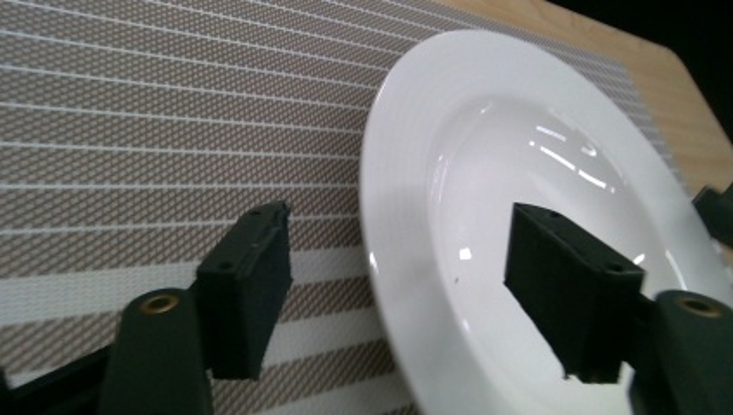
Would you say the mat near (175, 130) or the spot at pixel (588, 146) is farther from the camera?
The spot at pixel (588, 146).
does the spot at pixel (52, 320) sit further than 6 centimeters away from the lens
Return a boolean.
True
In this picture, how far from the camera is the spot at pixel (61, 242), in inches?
3.9 inches.
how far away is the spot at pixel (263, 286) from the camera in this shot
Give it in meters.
0.077 meters.
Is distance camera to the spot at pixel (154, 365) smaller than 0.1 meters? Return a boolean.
True
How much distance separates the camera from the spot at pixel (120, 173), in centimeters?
11.2 centimeters.
